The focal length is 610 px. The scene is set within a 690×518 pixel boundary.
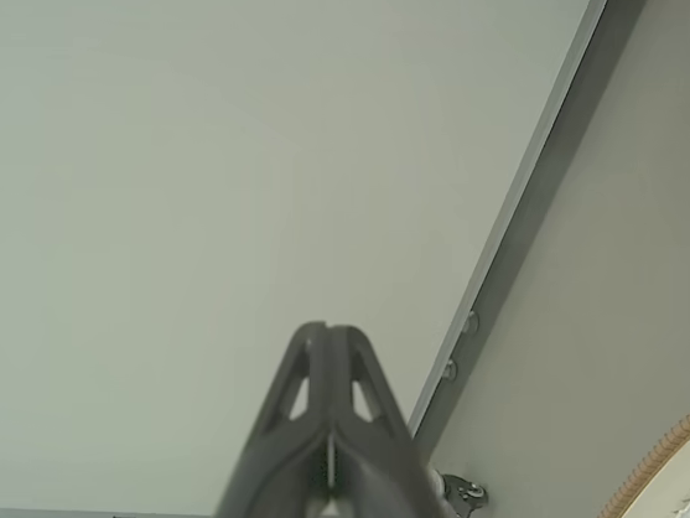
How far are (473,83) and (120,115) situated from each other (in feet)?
1.264

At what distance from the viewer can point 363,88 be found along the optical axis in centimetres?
67.4

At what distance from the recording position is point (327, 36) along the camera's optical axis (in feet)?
2.104

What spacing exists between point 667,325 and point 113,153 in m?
0.594

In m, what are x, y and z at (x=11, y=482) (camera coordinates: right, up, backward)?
(-0.481, -0.323, -0.832)

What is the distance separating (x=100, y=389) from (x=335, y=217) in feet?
1.279

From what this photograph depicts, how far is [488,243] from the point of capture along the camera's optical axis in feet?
2.630

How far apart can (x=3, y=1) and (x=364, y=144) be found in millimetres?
389

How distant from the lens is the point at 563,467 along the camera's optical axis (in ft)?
2.334

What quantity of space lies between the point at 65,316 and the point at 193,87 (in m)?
0.324

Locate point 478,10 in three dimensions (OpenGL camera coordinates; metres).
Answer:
(0.139, 0.259, -0.658)

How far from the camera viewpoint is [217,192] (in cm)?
69.5

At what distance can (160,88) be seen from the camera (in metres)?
0.631

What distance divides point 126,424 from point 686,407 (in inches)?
26.68

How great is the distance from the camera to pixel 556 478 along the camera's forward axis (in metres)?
0.717

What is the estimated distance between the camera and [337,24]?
25.09 inches

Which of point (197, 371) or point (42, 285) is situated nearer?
point (42, 285)

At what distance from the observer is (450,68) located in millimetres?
681

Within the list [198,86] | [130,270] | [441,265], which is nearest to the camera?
[198,86]

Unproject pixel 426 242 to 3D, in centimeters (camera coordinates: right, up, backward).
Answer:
(10.4, 2.0, -78.3)

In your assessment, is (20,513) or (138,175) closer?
(138,175)

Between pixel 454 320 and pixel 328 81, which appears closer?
pixel 328 81

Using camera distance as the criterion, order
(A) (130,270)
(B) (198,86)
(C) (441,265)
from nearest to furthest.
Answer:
(B) (198,86), (A) (130,270), (C) (441,265)
